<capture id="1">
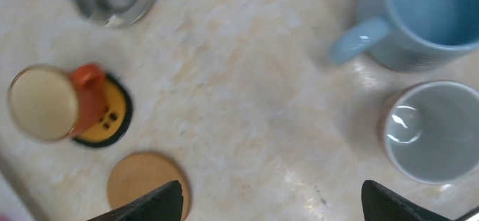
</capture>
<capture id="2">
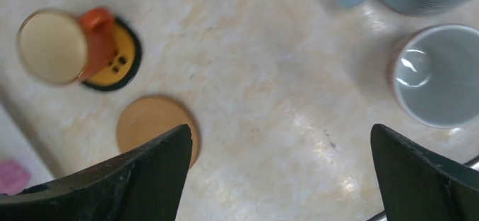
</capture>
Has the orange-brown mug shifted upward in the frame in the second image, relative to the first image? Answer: Yes.
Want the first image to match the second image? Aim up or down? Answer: Down.
